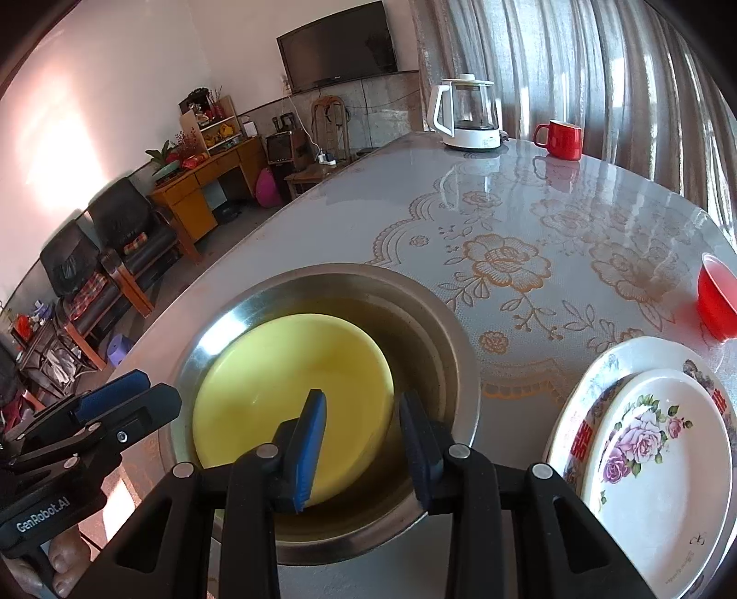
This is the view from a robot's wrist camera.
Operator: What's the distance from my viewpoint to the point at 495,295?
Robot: 0.216 metres.
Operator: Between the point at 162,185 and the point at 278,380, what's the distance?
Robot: 2.724 metres.
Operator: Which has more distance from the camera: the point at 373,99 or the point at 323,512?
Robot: The point at 373,99.
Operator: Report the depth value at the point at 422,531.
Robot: 0.116 metres.
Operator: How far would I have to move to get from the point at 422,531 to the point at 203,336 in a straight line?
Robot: 0.178 metres.
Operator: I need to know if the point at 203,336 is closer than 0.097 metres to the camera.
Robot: No.
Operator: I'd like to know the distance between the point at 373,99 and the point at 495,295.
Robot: 2.121 metres.
